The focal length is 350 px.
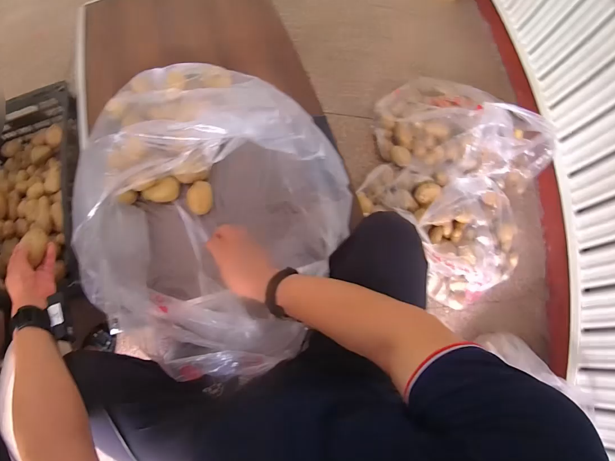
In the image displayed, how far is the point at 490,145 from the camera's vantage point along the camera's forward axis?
88.3 cm

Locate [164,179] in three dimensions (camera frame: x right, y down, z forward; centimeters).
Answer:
(-26.8, -9.4, 60.6)

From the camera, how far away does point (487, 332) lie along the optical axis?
3.451 ft

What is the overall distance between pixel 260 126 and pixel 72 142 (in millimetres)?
550

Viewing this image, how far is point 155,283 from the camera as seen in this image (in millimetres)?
578

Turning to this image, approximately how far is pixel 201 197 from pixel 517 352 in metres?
1.030

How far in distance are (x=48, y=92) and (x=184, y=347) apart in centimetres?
70.2

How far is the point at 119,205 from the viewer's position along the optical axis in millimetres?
558

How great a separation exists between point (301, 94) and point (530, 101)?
1.168 metres

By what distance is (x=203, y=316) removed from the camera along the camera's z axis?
1.830 feet

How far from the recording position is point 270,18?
766 mm

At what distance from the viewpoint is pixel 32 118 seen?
26.42 inches

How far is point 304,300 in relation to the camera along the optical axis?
0.479 meters

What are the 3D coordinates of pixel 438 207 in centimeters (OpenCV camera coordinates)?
(37.7, -6.0, 94.6)

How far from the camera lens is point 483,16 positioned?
1455 mm

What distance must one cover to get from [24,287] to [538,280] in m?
1.606

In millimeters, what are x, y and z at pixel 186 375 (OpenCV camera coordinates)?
(-197, 250, 524)
